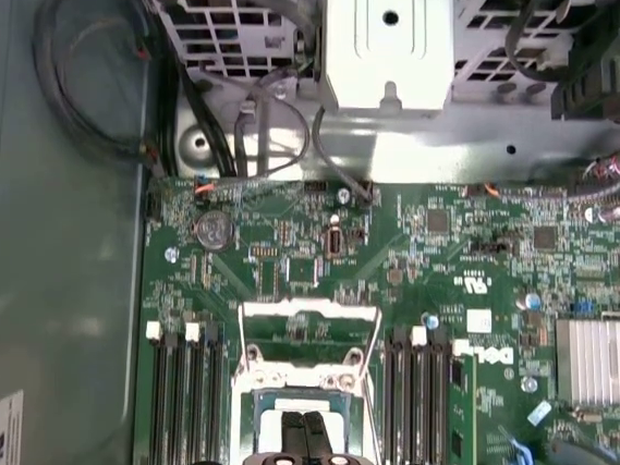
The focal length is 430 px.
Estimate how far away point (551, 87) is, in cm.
24.9
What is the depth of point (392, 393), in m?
0.226
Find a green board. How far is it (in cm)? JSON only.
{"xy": [453, 257], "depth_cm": 23.4}
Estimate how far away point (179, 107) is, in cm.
26.4
